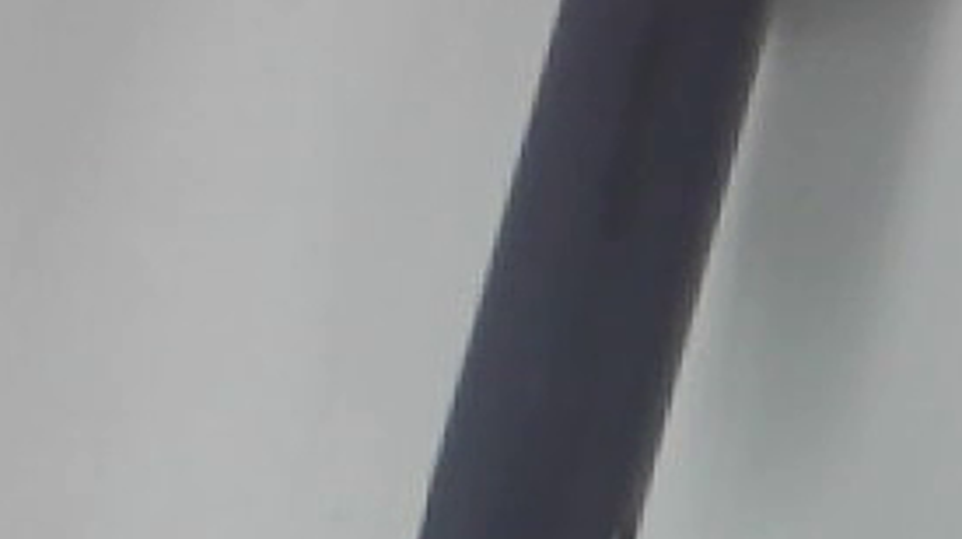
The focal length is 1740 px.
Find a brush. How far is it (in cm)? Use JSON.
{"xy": [634, 208], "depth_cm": 22.6}
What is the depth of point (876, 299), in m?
0.35
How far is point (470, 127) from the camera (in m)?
0.35
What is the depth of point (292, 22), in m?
0.35
